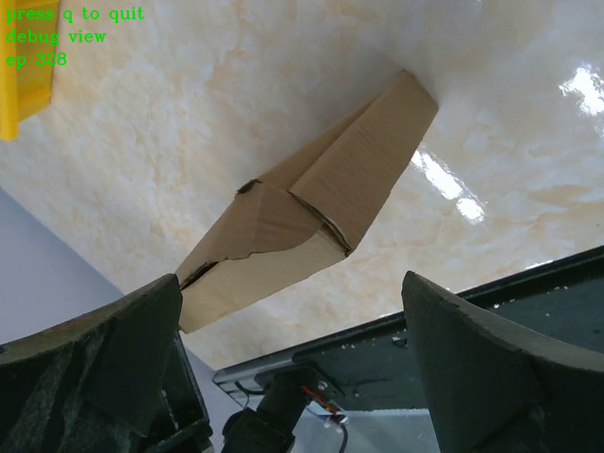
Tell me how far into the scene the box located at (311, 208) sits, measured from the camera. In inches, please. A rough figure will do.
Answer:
5 inches
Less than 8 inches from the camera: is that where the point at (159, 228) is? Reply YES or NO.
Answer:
NO
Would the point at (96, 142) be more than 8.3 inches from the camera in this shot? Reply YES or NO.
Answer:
YES
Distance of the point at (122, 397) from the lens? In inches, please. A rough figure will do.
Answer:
4 inches
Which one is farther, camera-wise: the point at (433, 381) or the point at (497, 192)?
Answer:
the point at (497, 192)
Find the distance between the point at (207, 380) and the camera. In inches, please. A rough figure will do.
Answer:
32 inches
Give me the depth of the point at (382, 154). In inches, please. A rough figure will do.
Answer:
7 inches
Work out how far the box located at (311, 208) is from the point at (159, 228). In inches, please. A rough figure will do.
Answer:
16 inches
